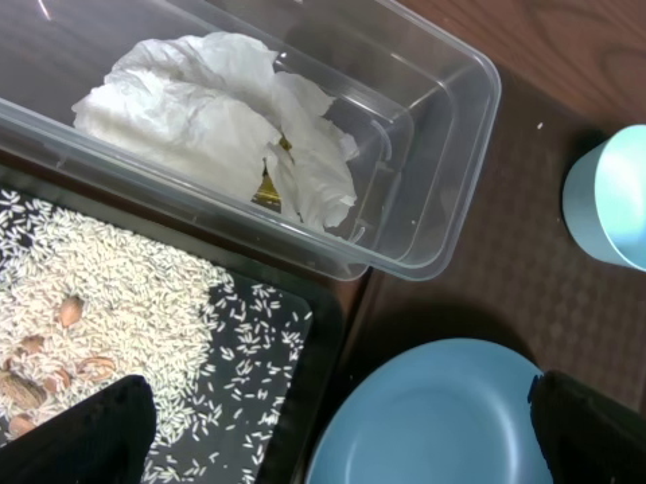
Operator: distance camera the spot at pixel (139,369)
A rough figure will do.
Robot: Roughly 27 cm.
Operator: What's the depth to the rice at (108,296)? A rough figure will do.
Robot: The camera is 27 cm from the rice at (108,296).
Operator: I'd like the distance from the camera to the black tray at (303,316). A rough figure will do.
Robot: I'd say 30 cm.
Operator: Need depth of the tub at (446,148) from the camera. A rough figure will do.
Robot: Maybe 27 cm.
